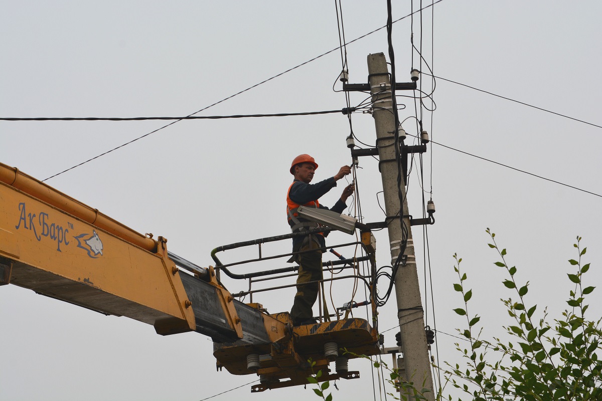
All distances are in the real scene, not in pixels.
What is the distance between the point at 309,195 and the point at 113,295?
794 cm

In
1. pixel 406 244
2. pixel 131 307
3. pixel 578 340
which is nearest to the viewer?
pixel 578 340

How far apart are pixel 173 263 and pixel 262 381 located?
6.57 meters

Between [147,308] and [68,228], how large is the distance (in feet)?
4.87

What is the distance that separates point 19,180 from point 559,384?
3495mm

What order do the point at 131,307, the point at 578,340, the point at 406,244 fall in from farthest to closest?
the point at 406,244 > the point at 131,307 > the point at 578,340

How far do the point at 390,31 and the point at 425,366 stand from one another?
376cm

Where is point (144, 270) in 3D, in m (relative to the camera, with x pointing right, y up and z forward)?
(-1.15, -0.52, 10.66)

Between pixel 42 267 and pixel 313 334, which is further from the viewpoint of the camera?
pixel 313 334

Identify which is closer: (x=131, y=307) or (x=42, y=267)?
(x=42, y=267)

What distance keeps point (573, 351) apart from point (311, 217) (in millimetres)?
9805

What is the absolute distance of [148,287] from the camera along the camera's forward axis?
34.9 feet

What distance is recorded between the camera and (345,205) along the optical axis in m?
19.2

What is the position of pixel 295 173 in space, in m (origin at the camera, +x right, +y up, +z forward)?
(-0.07, 0.38, 19.83)

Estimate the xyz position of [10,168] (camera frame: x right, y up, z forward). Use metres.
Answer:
(-1.74, 0.19, 8.63)

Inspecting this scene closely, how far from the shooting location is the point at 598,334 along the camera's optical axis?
7738 mm

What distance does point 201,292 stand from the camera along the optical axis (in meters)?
12.3

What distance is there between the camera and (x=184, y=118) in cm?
1772

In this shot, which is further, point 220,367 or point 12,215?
point 220,367

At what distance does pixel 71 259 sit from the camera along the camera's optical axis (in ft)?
30.0

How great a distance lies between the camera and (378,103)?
17828 mm

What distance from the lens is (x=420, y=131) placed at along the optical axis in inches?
723

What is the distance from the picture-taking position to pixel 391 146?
17234 mm
